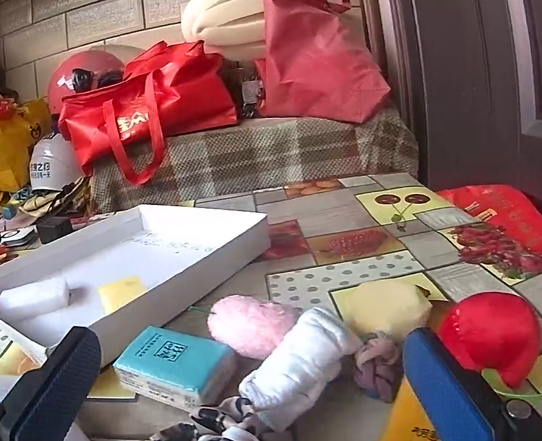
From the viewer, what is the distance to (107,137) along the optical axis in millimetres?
751

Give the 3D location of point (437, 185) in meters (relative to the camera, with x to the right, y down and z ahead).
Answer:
(0.380, -0.080, 0.794)

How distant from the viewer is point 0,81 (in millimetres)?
987

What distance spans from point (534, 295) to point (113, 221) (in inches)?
21.71

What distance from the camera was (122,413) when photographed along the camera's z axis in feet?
0.720

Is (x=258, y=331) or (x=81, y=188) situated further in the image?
(x=81, y=188)

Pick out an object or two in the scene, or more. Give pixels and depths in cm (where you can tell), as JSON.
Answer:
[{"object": "red plush fruit", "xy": [493, 337], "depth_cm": 17.2}, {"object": "rolled white sock", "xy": [305, 367], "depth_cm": 20.4}, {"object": "white foam block", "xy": [37, 297], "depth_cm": 34.3}, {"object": "yellow sponge", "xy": [387, 303], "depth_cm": 26.2}, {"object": "white shallow box", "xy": [13, 315], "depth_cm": 32.7}, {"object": "yellow-green sponge", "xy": [121, 292]}]

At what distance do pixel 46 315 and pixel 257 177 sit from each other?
1.796 feet

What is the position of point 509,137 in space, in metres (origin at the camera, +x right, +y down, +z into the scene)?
(0.527, -0.181, 0.691)

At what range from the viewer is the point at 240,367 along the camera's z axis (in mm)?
258

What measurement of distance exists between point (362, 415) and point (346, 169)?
614mm

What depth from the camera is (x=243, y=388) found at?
21.1 centimetres

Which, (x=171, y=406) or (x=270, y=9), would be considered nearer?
(x=171, y=406)

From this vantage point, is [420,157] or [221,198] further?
[420,157]

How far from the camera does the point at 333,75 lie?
71.7cm

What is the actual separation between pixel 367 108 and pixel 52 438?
740mm

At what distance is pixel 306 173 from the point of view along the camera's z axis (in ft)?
2.580

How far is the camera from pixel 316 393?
0.666ft
